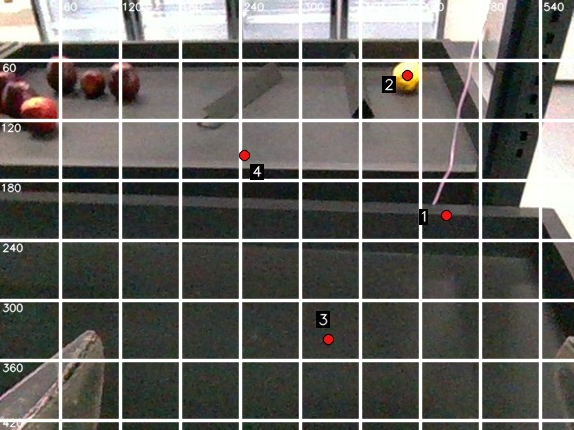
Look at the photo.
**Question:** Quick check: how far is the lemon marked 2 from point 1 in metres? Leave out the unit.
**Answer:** 0.641

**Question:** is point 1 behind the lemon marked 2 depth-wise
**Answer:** no

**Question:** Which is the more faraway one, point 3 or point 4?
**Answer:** point 4

